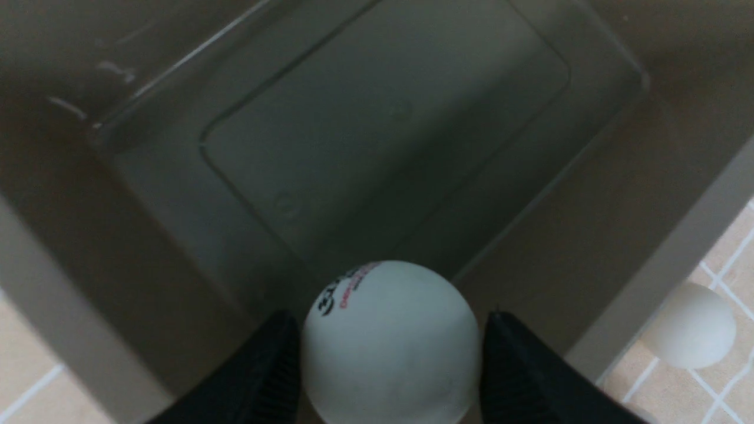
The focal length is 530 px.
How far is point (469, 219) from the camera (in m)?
0.267
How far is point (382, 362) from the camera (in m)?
0.102
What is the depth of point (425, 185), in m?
0.266
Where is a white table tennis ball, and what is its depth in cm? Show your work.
Pixel: (391, 357)
Edges: (302, 342), (479, 342)
Size in pixels = 479 - 302 = 177 px
Real size ~ 3.7 cm
Depth = focal length * real size / size in pixels = 530 * 3.7 / 177 = 11.1 cm
